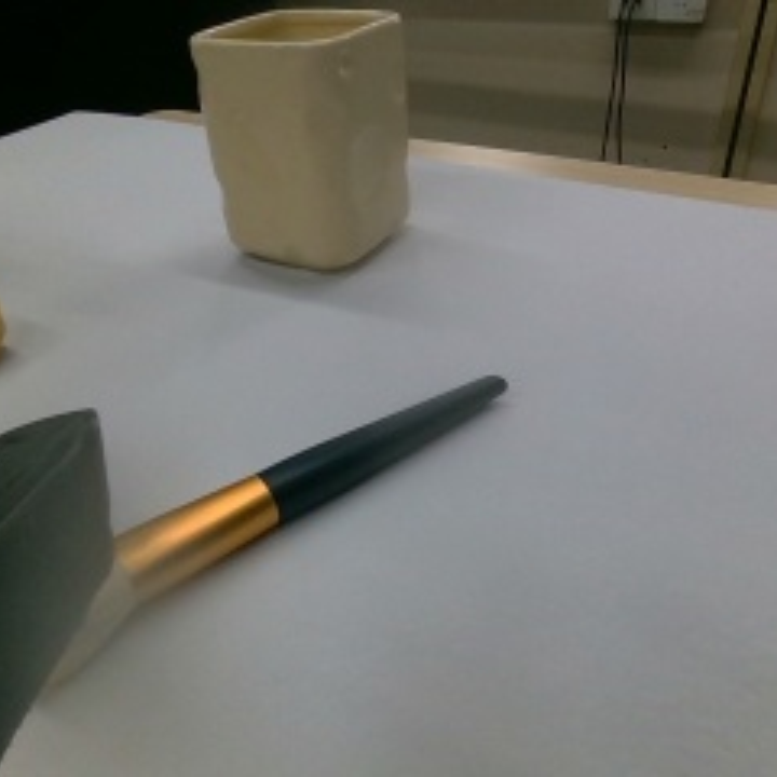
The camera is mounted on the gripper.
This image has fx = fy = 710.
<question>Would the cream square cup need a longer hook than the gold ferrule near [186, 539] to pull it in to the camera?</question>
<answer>Yes</answer>
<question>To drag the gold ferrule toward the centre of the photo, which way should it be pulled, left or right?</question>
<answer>Right</answer>
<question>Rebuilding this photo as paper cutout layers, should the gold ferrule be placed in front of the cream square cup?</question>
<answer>Yes</answer>
